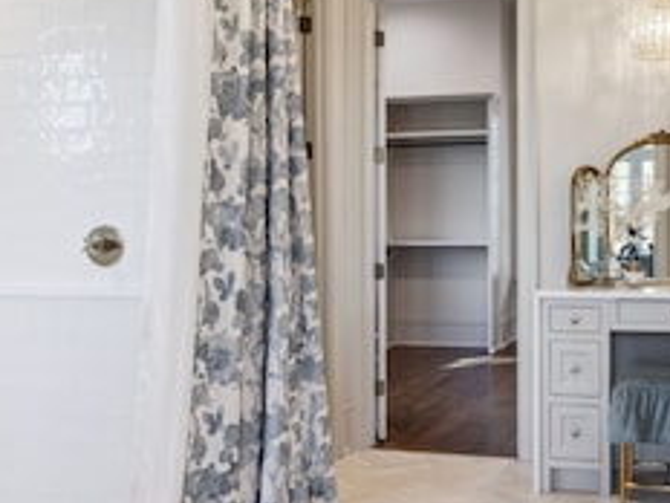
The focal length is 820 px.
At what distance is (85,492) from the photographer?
10.6ft

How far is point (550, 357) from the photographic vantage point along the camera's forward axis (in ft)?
10.9

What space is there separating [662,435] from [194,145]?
1923 mm

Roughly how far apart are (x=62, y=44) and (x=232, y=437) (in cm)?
172

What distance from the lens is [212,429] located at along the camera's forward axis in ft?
9.26

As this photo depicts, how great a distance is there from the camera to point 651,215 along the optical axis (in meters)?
3.58

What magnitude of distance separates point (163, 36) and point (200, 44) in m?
0.12

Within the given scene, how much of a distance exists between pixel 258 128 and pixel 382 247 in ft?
4.85

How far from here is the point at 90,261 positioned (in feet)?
11.1

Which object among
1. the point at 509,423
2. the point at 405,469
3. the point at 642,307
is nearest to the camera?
the point at 642,307

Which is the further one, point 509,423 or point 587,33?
point 509,423

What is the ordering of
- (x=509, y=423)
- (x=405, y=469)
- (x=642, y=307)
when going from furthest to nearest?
(x=509, y=423) > (x=405, y=469) > (x=642, y=307)

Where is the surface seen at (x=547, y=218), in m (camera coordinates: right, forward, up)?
(1.04, 3.83, 0.16)

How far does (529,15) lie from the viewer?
151 inches

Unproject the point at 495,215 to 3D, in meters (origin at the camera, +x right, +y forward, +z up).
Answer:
(1.39, 6.80, 0.31)

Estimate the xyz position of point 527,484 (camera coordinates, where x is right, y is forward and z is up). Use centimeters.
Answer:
(86, 354, -102)

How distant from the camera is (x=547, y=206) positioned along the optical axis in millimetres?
3830

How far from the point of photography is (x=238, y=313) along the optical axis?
9.45 ft

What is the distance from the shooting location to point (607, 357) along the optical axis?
10.7 feet

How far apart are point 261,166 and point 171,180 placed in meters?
0.39

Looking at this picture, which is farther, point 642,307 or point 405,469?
point 405,469

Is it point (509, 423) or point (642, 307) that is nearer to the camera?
point (642, 307)

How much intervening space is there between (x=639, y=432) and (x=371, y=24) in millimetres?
2443
